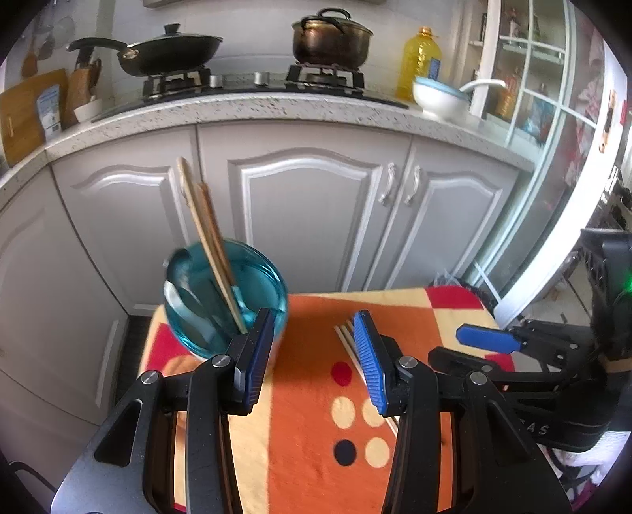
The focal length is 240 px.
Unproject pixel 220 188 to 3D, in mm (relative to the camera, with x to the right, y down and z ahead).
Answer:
(-194, -148, 472)

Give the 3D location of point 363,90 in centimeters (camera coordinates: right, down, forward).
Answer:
(15.3, -50.3, 59.5)

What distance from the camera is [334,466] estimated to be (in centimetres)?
20.0

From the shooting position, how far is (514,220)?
2.023ft

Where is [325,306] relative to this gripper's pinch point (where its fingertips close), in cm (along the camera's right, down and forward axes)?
(1.9, 3.8, 23.5)

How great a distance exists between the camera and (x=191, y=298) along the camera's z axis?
0.756 ft

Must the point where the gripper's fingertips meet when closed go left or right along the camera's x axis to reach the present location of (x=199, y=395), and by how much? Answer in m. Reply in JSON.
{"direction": "left", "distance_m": 0.034}

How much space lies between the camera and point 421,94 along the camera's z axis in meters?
0.427

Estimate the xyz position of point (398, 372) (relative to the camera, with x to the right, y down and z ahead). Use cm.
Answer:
(2.9, 3.9, 7.3)

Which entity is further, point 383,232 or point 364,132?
point 383,232

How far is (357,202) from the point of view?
55.1cm

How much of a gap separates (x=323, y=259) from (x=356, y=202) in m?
0.195

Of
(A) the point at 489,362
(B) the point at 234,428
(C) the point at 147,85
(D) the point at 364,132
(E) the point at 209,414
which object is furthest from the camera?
(C) the point at 147,85

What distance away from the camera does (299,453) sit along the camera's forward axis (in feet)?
0.691

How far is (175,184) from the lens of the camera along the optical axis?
440 mm

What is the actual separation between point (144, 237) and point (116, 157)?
0.226 metres

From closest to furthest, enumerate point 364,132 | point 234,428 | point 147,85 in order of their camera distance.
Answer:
point 234,428, point 364,132, point 147,85

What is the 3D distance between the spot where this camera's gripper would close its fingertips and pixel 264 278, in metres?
0.133

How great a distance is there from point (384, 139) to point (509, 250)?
0.684 meters

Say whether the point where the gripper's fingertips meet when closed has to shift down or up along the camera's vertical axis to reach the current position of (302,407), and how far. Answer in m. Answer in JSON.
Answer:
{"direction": "down", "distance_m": 0.143}

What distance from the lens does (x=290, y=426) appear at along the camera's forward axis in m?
0.235

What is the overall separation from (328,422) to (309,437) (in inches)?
1.15

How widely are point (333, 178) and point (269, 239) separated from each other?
0.711 ft

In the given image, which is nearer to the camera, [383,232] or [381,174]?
[381,174]

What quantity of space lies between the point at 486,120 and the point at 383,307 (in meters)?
0.909

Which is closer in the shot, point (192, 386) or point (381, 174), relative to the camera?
point (192, 386)

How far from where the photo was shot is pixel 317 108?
365 mm
